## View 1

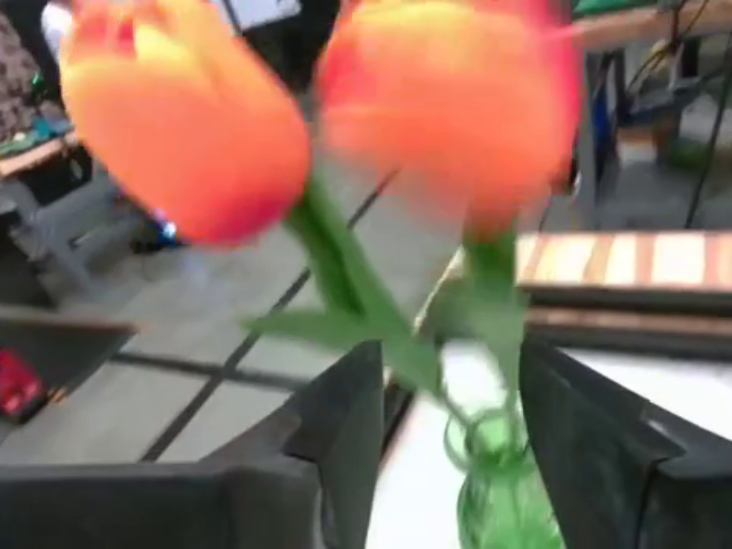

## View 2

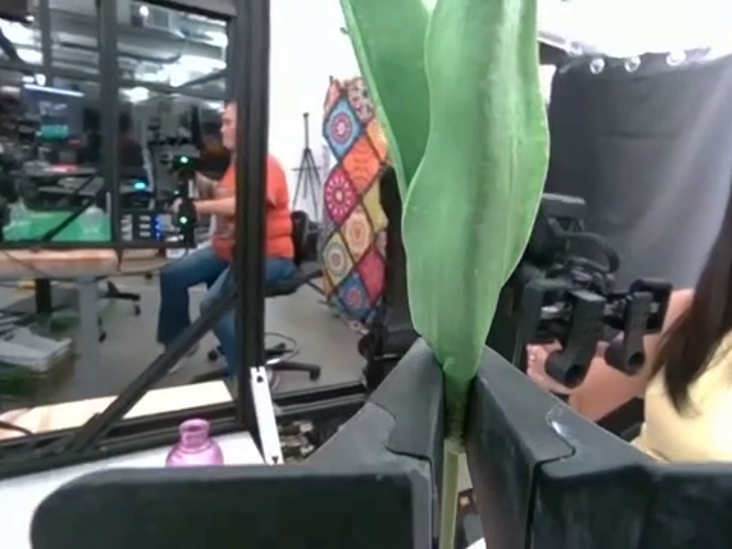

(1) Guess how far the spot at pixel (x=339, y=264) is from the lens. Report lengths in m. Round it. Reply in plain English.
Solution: The depth is 3.8m.
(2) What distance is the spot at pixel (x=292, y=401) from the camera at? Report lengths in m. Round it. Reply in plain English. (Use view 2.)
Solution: It's about 0.8m away.
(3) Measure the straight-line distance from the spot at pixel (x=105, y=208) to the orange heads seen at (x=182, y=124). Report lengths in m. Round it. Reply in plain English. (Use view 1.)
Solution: About 3.6m apart.
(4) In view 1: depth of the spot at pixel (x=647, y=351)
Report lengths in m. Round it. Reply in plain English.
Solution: That's 0.4m.
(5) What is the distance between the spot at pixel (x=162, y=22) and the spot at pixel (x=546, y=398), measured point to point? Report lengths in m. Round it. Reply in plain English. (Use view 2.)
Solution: It's about 3.3m.
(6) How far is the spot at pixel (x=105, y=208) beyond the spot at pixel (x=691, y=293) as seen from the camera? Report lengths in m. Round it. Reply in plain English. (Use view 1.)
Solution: Looks like 2.8m.
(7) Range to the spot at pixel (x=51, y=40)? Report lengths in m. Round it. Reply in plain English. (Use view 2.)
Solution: It's about 2.7m away.
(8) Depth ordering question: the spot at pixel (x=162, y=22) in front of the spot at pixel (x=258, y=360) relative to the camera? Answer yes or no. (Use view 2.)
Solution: no
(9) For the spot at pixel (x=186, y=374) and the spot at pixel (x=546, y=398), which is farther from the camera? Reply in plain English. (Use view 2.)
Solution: the spot at pixel (x=186, y=374)
